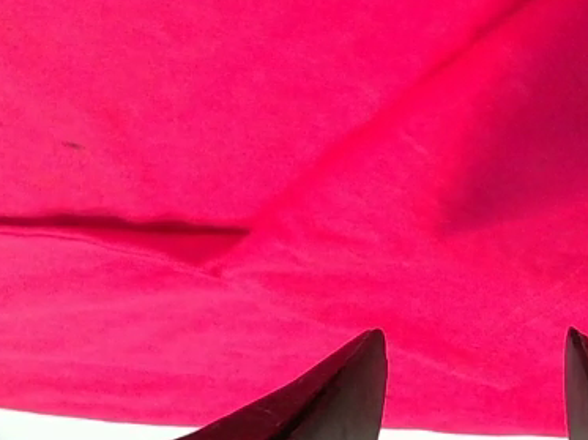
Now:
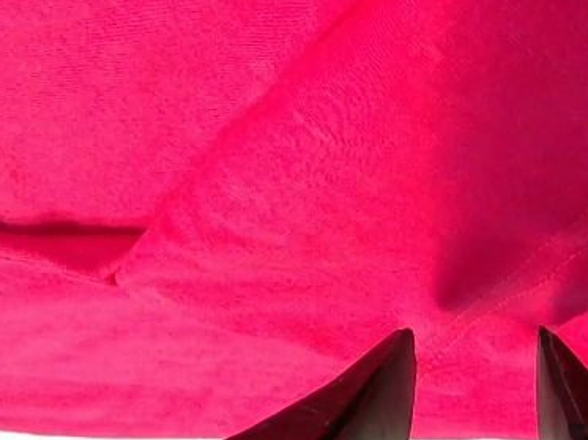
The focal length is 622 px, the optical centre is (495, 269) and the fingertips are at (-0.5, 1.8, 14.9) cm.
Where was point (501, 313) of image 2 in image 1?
[552, 314]
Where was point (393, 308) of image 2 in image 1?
[458, 304]
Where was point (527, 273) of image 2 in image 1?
[577, 278]
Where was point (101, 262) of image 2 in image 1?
[209, 256]
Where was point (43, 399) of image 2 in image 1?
[118, 387]
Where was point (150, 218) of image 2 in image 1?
[256, 219]
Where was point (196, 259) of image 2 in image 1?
[296, 254]
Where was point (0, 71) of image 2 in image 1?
[152, 92]
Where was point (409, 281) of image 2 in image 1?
[475, 280]
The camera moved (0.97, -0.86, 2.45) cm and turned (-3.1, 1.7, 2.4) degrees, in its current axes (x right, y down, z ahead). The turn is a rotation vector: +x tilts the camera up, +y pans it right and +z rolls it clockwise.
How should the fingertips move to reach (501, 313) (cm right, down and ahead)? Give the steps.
Match in image 1: (552, 314)
Lens distortion: small
Corrected for the turn = (552, 314) rotated by (3.1, -1.7, -2.4) degrees = (534, 278)
Shift in y = 278 − 313 = -35 px
Pixels from centre = 278 − 269 = 9 px
Depth = (focal length × move down − pixels from centre × move ahead) ÷ shift = (622 × (-0.86) − 9 × 2.45) ÷ (-35) = (-534.92 − 22.05) ÷ (-35) = -556.97 ÷ (-35) = 15.9 cm
Right of the camera = (x − centre x) × depth ÷ focal length = (501 − 495) × 15.9 ÷ 622 = 0.2 cm
Down from the camera = (y − centre y) × depth ÷ focal length = (313 − 269) × 15.9 ÷ 622 = 1.1 cm
From the fingertips = (right, down, depth) − fingertips = (0.2, 1.1, 15.9) − (-0.5, 1.8, 14.9) = (0.7, -0.7, 1.0) cm
Between the fingers? maybe
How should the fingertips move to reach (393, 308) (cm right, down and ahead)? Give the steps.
Match in image 1: (458, 304)
Lens distortion: small
Corrected for the turn = (458, 304) rotated by (3.1, -1.7, -2.4) degrees = (440, 272)
Shift in x = 440 − 393 = 47 px
Pixels from centre = 440 − 495 = -55 px
Depth = (focal length × move right − pixels from centre × move ahead) ÷ shift = (622 × 0.97 − (-55) × 2.45) ÷ 47 = (603.34 − (-134.75)) ÷ 47 = 738.09 ÷ 47 = 15.7 cm
Right of the camera = (x − centre x) × depth ÷ focal length = (393 − 495) × 15.7 ÷ 622 = -2.6 cm
Down from the camera = (y − centre y) × depth ÷ focal length = (308 − 269) × 15.7 ÷ 622 = 1.0 cm
From the fingertips = (right, down, depth) − fingertips = (-2.6, 1.0, 15.7) − (-0.5, 1.8, 14.9) = (-2.1, -0.8, 0.8) cm
Between the fingers? maybe
